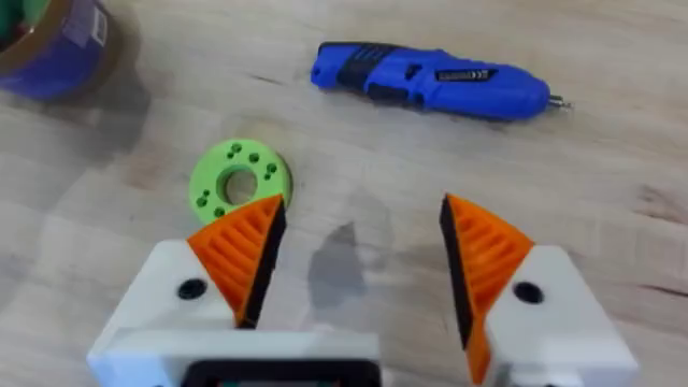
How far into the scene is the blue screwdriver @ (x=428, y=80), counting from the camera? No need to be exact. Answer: Around 33 cm.
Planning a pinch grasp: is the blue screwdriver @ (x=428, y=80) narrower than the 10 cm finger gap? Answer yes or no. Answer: Yes.
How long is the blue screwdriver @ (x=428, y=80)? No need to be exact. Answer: About 22 cm, I think.
